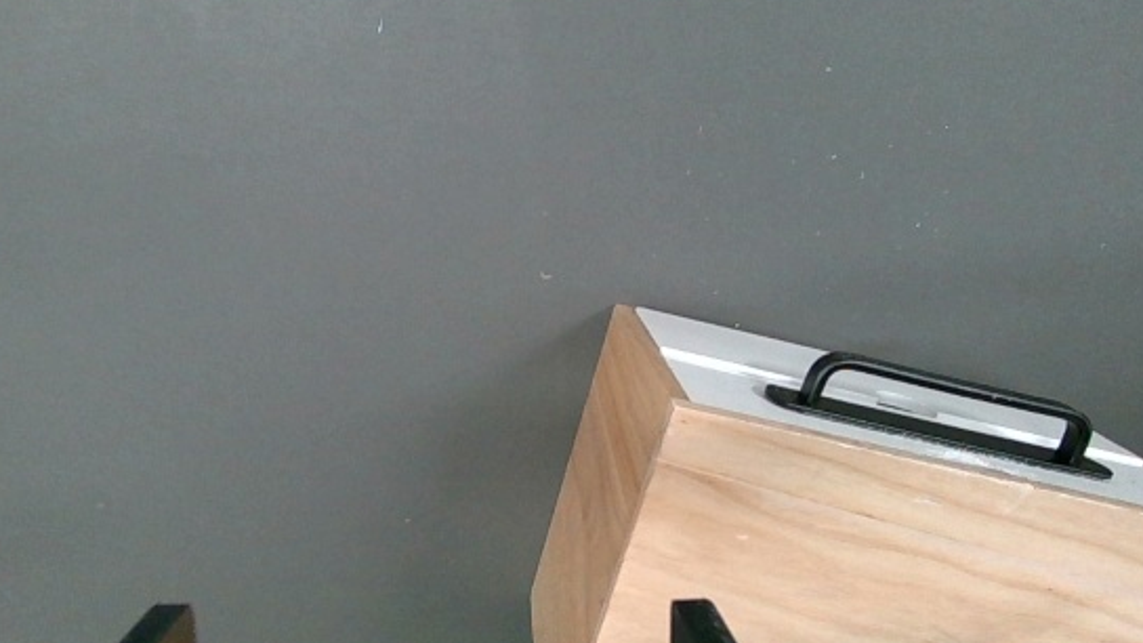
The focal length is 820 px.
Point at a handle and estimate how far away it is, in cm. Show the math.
Location: (1066, 454)
Opposite edges: (806, 377), (1089, 440)
Size in the image = √((1089 - 806)² + (440 - 377)²) = 290 px
Physical size ≈ 16.6 cm
Depth = focal length · physical size / size in the image = 820 · 16.6 / 290 = 46.9 cm
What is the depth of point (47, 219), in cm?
58.4
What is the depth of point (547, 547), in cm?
64.1
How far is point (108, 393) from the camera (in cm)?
62.2
